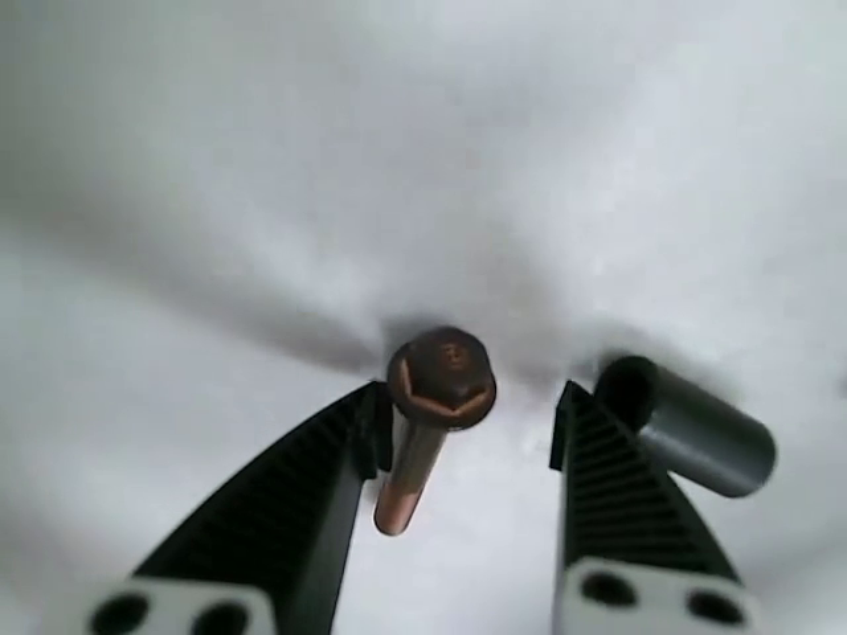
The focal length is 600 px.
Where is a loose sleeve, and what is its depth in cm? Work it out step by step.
Location: (688, 423)
Opposite edges: (597, 382), (766, 480)
Span in pixels = √((766 − 597)² + (480 − 382)²) = 195 px
Actual span ≈ 4.5 cm
Depth = focal length × actual span ÷ span in pixels = 600 × 4.5 ÷ 195 = 13.8 cm
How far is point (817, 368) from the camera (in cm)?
13.3
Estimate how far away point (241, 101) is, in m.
0.096
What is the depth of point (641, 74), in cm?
9.4
